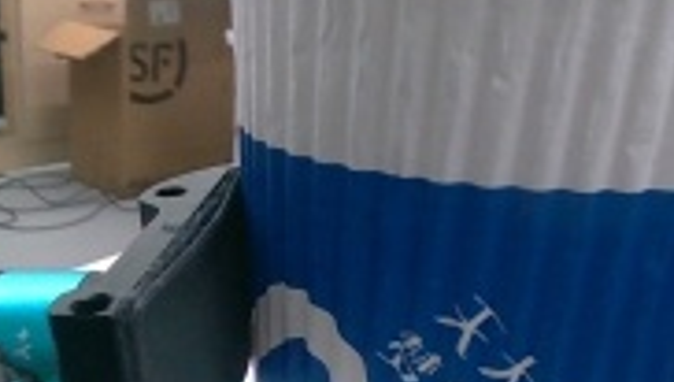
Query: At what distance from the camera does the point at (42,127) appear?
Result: 283.5 centimeters
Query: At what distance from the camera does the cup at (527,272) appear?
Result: 6.9 centimeters
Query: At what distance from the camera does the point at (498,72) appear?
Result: 6.5 centimeters
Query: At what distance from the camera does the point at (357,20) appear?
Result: 6.9 centimeters
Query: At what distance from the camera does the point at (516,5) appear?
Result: 6.3 centimeters
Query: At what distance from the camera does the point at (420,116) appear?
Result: 6.8 centimeters
